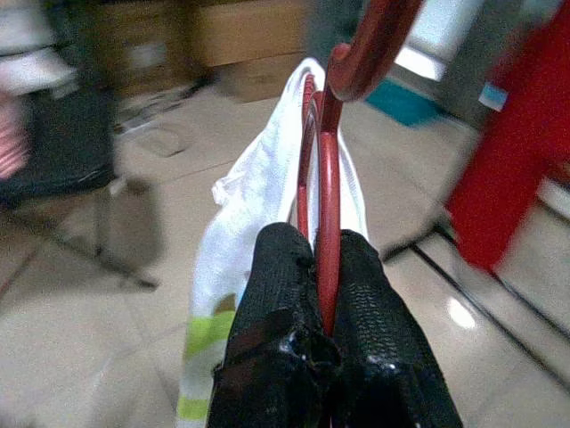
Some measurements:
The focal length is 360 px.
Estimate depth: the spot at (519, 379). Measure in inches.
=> ~33.2 inches.
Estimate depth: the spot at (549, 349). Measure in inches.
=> ~35.3 inches.
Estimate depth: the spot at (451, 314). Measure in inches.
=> ~37.1 inches.
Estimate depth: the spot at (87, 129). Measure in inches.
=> ~33.2 inches.
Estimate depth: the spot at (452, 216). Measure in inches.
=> ~36.9 inches.
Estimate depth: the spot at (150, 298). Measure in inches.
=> ~36.3 inches.
